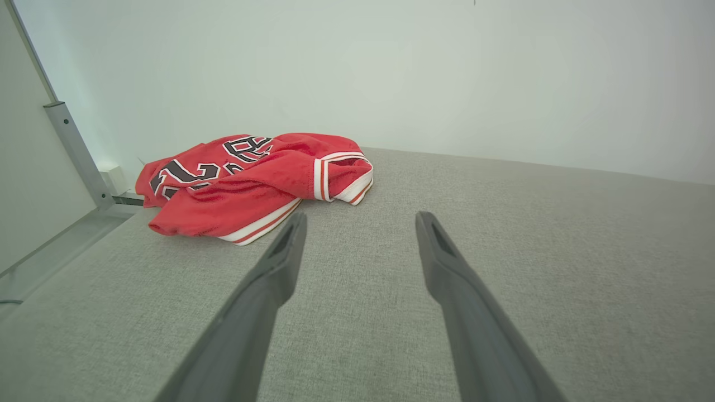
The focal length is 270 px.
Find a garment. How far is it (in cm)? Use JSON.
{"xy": [229, 187], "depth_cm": 25.9}
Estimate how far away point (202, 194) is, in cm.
26.8
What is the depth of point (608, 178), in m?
0.42
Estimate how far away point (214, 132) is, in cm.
70.6
